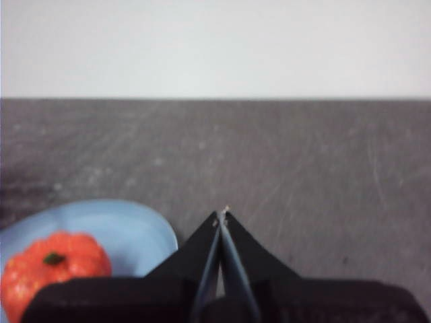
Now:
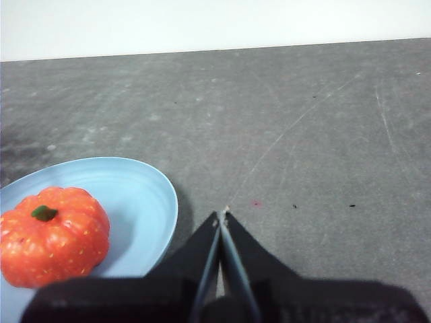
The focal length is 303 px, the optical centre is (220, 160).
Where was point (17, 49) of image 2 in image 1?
[30, 87]
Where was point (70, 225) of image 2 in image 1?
[76, 270]
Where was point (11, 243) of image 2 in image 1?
[19, 286]
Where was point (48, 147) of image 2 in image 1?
[54, 187]
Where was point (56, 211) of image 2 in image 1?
[64, 256]
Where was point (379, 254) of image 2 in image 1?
hidden
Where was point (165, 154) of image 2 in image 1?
[167, 199]
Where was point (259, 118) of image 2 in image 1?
[258, 167]
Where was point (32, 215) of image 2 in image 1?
[41, 260]
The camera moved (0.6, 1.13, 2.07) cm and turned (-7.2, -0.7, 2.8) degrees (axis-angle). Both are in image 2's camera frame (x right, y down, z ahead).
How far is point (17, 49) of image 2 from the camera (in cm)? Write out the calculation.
In image 1: (30, 87)
Lens distortion: small
Corrected for the turn = (30, 87) rotated by (7.2, 0.7, -2.8) degrees = (24, 56)
Parallax in x = 24 - 17 = 7 px, too small to triangulate
Depth by eye ≈ 77.4 cm
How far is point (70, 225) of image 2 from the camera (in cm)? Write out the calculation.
In image 1: (76, 270)
Lens distortion: small
Corrected for the turn = (76, 270) rotated by (7.2, 0.7, -2.8) degrees = (90, 235)
Parallax in x = 90 - 70 = 20 px
Pixels from centre = 90 - 220 = -130 px
Depth = (focal length × move right - pixels from centre × move ahead) / parallax = (303 × 0.6 - (-130) × 2.07) / 20 = (181.8 - (-269.1)) / 20 = 450.9 / 20 = 22.5 cm
